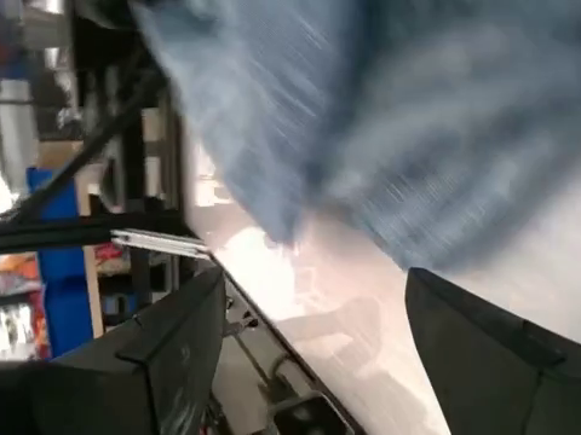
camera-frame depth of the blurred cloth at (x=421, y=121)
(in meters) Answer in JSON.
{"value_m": 0.173}
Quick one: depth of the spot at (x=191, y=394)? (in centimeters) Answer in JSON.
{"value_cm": 7.5}
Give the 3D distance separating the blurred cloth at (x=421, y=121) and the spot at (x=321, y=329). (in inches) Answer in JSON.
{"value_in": 6.8}
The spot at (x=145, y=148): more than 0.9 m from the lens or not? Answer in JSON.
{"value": false}
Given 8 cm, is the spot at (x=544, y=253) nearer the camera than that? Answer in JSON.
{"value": false}
